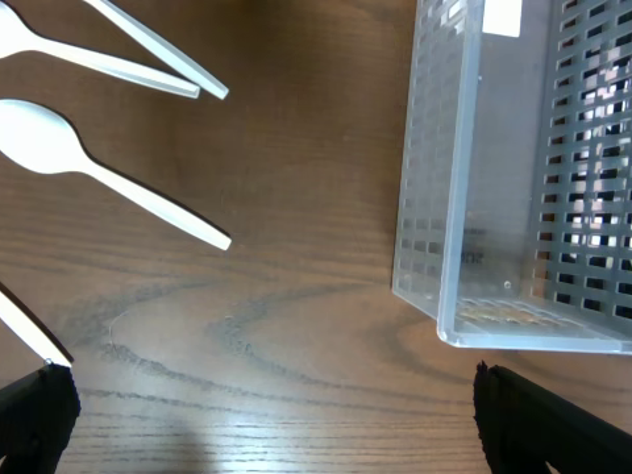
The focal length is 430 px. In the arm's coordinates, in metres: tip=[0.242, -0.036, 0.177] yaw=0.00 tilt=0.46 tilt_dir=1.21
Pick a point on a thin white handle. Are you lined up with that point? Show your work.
Thin white handle: pixel (140, 195)
Where the gripper would land: (220, 281)
Gap right in the image ≈ -0.051 m
Gap up in the image ≈ 0.056 m
Image right, in the arm's axes = (cos(yaw), sin(yaw)) = (cos(0.00), sin(0.00)) = (1.000, 0.000)
Image up, in the arm's axes = (-sin(yaw), cos(yaw)) = (0.000, 1.000)
Move = gap right · image right + gap up · image up = -0.051 · (1.000, 0.000) + 0.056 · (0.000, 1.000) = (-0.051, 0.056) m
Target = tip + move = (0.242, -0.036) + (-0.051, 0.056) = (0.191, 0.020) m
Length of the move = √((-0.051)² + 0.056²) = 0.076 m
Lined up (within 0.02 m)? 0.076 ≥ 0.02, so no
